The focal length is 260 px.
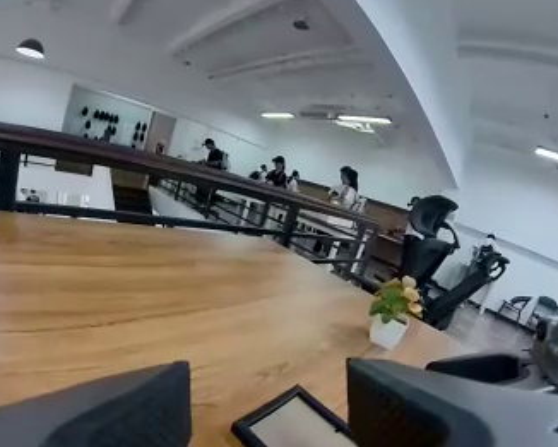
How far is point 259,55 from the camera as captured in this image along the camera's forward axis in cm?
440.9

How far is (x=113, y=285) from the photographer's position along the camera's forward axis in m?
0.39

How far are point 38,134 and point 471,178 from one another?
5.97 metres

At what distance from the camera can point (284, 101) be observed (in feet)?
19.12

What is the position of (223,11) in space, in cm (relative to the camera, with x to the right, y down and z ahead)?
(-80.3, -322.1, 326.0)

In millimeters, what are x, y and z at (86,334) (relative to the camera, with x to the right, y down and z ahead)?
(-241, 138, 259)

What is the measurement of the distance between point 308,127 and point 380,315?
6.05 m

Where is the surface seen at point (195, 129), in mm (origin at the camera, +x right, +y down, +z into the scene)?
(-1900, -2198, 5650)

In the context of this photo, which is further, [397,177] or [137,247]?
[397,177]

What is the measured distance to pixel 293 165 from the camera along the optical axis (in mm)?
5871

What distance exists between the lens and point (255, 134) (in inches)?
233.15

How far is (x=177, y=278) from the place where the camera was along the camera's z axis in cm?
50.0

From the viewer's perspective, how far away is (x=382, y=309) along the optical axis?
1.573 feet

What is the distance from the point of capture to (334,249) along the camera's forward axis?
111.70 inches

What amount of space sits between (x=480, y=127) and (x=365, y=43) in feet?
13.31

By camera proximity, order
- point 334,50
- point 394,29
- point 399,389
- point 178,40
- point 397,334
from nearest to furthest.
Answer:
point 399,389, point 397,334, point 394,29, point 334,50, point 178,40

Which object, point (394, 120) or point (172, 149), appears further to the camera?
point (172, 149)

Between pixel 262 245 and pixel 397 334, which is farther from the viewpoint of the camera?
pixel 262 245

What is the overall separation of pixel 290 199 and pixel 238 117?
522.0 cm

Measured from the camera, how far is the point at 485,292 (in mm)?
4070

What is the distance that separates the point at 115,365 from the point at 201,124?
623.2cm

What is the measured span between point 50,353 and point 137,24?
19.048ft

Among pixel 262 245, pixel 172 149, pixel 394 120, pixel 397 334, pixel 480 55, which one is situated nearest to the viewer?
pixel 397 334
